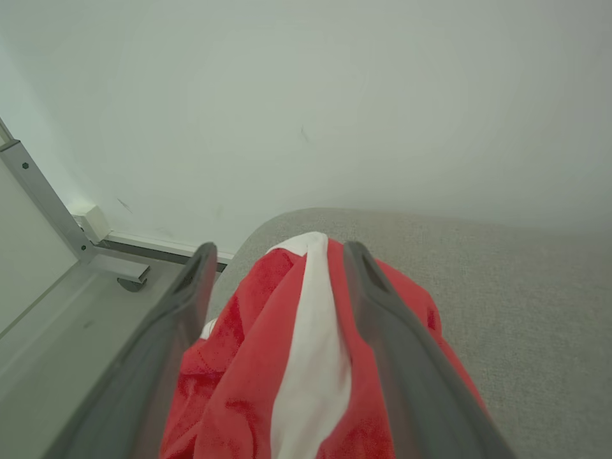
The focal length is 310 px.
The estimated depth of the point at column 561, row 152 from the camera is 383 millimeters.
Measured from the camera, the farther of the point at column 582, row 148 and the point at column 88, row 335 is the point at column 88, row 335.
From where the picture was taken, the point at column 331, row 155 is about 459 millimeters away.
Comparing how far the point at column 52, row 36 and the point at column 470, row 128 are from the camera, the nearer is the point at column 470, row 128.
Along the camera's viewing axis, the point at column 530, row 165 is 399 millimeters out.
